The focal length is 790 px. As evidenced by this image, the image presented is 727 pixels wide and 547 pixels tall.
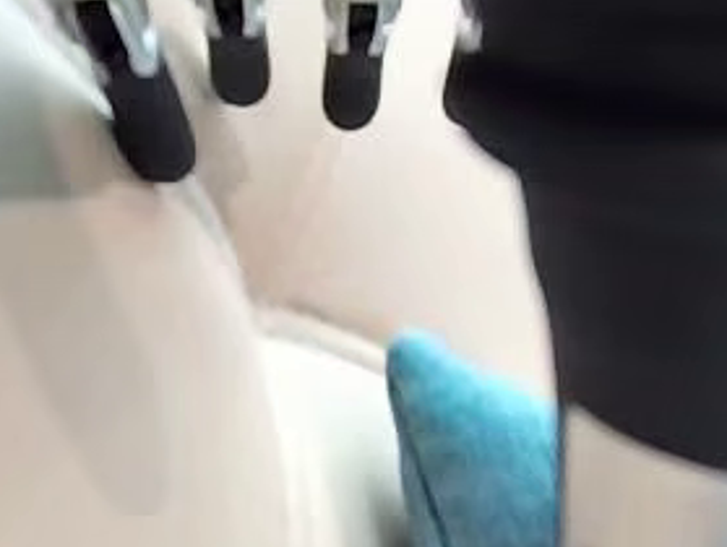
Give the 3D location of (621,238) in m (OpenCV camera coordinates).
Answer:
(0.017, -0.002, 0.052)

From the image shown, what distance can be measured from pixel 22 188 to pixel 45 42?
0.029m

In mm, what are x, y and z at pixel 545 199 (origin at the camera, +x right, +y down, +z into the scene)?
(13, -5, 55)

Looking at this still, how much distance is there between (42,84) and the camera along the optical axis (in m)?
0.103

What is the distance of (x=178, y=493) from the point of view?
0.093 m

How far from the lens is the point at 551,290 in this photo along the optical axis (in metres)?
0.061

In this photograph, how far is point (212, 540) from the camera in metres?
0.095

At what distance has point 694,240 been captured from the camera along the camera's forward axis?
50mm

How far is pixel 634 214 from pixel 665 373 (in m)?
0.013

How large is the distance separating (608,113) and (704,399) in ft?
0.071

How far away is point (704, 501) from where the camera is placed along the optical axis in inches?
2.38

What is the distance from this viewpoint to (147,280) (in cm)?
10.4

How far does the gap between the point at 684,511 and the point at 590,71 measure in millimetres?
35

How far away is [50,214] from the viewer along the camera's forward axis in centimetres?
9.5

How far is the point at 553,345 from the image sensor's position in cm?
6.4

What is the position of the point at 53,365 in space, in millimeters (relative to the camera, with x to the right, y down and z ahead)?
(-34, 10, 84)
